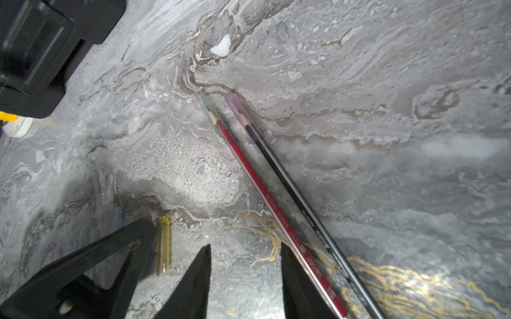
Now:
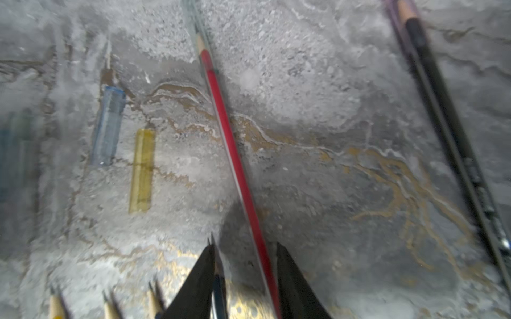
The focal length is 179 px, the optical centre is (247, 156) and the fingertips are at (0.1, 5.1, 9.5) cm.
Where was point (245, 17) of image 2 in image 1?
[171, 145]
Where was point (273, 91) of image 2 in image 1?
[191, 187]
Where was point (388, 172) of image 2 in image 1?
[265, 227]
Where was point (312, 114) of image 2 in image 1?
[214, 196]
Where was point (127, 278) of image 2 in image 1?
out of view
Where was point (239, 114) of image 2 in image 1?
[177, 206]
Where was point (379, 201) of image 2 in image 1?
[265, 250]
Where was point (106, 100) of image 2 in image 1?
[116, 212]
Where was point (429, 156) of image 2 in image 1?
[288, 210]
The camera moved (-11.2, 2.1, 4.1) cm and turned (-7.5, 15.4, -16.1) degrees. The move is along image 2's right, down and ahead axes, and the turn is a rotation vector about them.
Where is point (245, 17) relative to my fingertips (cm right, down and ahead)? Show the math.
In image 1: (171, 145)
Lens distortion: small
Corrected for the turn = (171, 145) rotated by (7.5, -15.4, 16.1) degrees = (114, 85)
Parallax in x = 114 - 245 = -131 px
Pixels from centre = 114 - 247 = -133 px
Depth = (focal length × move right - pixels from centre × move ahead) / parallax = (179 × (-11.2) - (-133) × 4.1) / (-131) = (-2004.8 - (-545.3)) / (-131) = -1459.5 / (-131) = 11.1 cm
Right of the camera ≈ -0.1 cm
Down from the camera ≈ -8.0 cm
Offset = (right, down, depth) - fingertips = (-0.1, -8.0, 11.1) - (0.1, 5.1, 9.5) = (-0.2, -13.1, 1.6) cm
Between the fingers? no
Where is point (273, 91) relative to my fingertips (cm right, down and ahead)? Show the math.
In image 1: (191, 187)
Lens distortion: small
Corrected for the turn = (191, 187) rotated by (7.5, -15.4, 16.1) degrees = (129, 140)
Parallax in x = 129 - 273 = -144 px
Pixels from centre = 129 - 247 = -118 px
Depth = (focal length × move right - pixels from centre × move ahead) / parallax = (179 × (-11.2) - (-118) × 4.1) / (-144) = (-2004.8 - (-483.8)) / (-144) = -1521 / (-144) = 10.6 cm
Right of the camera ≈ 1.5 cm
Down from the camera ≈ -3.6 cm
Offset = (right, down, depth) - fingertips = (1.5, -3.6, 10.6) - (0.1, 5.1, 9.5) = (1.4, -8.7, 1.1) cm
Between the fingers? no
